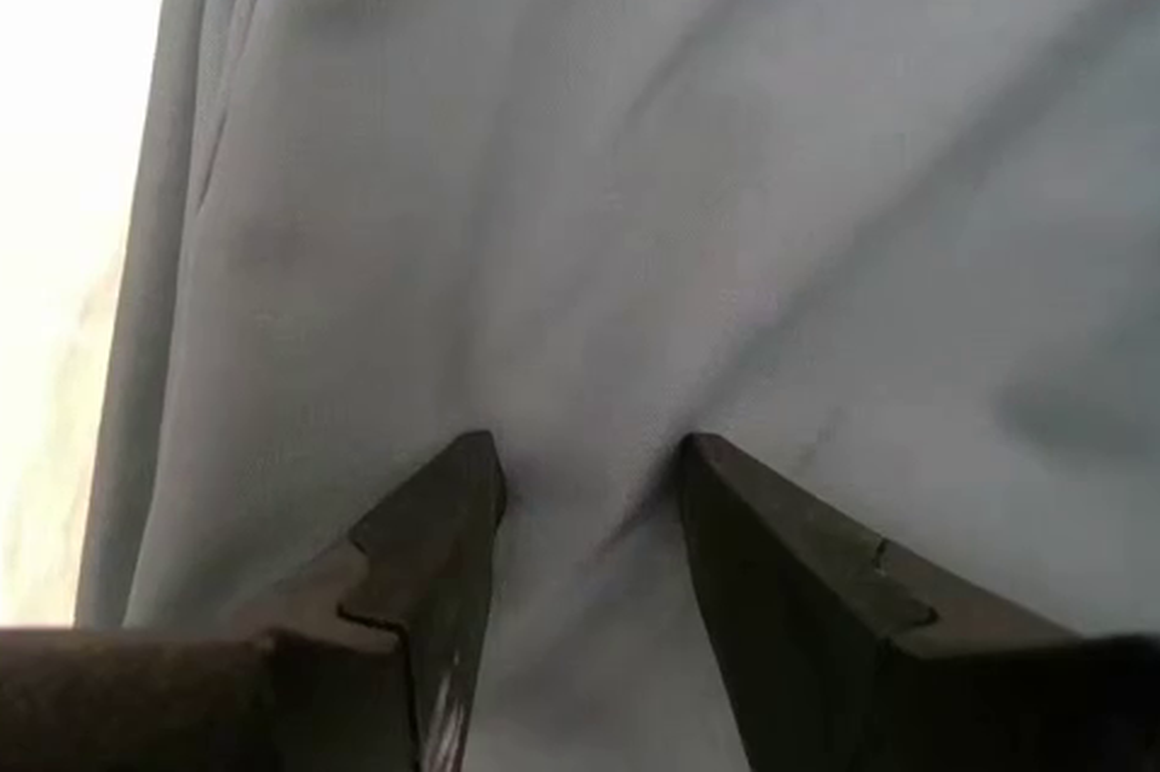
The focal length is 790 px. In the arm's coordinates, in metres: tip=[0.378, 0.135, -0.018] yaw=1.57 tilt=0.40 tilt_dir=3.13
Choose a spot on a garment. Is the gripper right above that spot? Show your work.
Garment: pixel (788, 175)
Spot straight below the gripper: (584, 472)
Offset right in the picture ≈ 0.027 m
Offset up in the picture ≈ 0.040 m
Picture right, in the arm's axes = (cos(yaw), sin(yaw)) = (cos(1.57), sin(1.57)) = (0.001, 1.000)
Picture up, in the arm's axes = (-sin(yaw), cos(yaw)) = (-1.000, 0.001)
Move = offset right × picture right + offset up × picture up = 0.027 × (0.001, 1.000) + 0.040 × (-1.000, 0.001) = (-0.040, 0.027) m
Target = tip + move = (0.378, 0.135) + (-0.040, 0.027) = (0.338, 0.162) m
Length of the move = √((-0.040)² + 0.027²) = 0.048 m
Lined up (within 0.02 m)? 0.048 ≥ 0.02, so no
